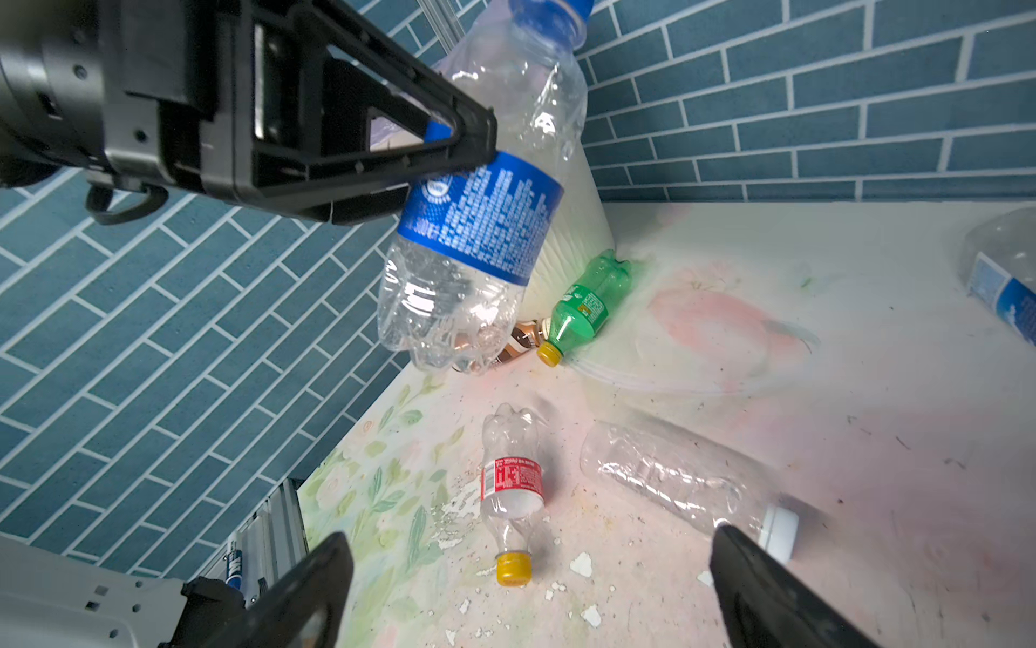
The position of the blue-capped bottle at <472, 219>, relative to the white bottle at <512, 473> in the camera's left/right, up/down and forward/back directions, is 0.007 m left, 0.161 m up and 0.209 m back.
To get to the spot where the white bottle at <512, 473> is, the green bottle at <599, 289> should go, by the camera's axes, 0.104 m left, 0.177 m down and 0.111 m back.
